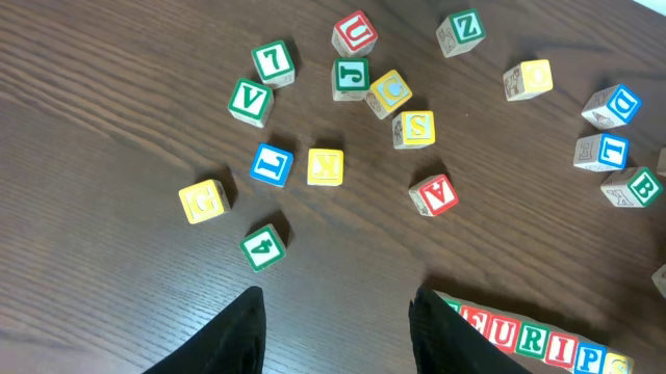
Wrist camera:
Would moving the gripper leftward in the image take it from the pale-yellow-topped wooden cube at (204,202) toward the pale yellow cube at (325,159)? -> No.
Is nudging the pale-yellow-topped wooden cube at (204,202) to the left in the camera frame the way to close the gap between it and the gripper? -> No.
